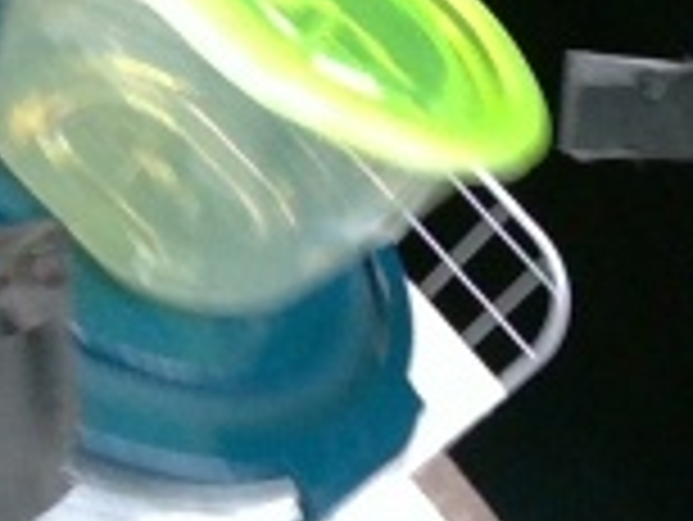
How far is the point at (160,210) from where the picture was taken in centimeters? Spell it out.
Eighteen centimetres.

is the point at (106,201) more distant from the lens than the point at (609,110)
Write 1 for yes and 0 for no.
0

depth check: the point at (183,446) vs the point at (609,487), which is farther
The point at (609,487).

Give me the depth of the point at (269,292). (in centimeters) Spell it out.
Twenty centimetres.

